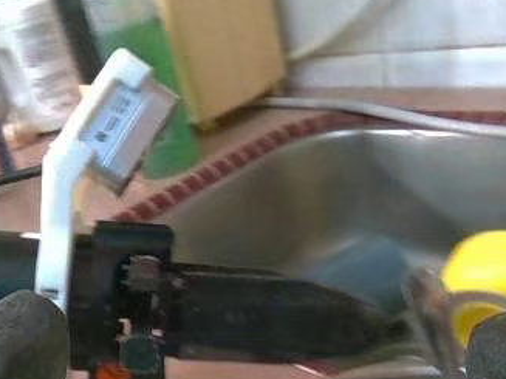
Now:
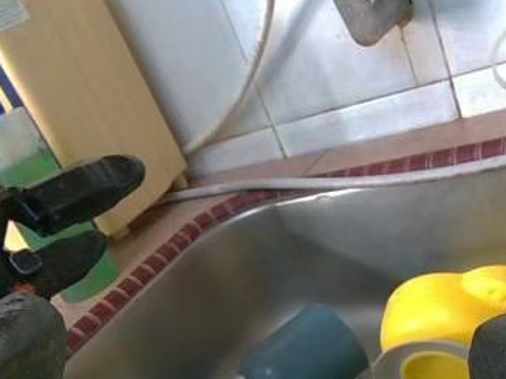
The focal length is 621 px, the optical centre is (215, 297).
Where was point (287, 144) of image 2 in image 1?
[393, 74]
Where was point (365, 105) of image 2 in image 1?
[485, 51]
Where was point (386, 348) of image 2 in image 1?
[447, 291]
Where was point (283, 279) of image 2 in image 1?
[354, 206]
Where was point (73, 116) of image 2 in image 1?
out of view
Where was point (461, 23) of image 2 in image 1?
out of view
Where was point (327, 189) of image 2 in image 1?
[422, 127]
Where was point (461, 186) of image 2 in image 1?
out of view
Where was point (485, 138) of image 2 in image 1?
out of view
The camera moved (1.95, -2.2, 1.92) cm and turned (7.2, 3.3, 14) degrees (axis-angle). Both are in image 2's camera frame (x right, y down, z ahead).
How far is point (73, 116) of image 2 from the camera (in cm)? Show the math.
Same point in image 1: out of view, so can't triangulate
Depth by eye ≈ 60.0 cm
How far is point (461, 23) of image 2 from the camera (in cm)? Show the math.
Same point in image 1: out of view, so can't triangulate
Depth by eye ≈ 49.7 cm
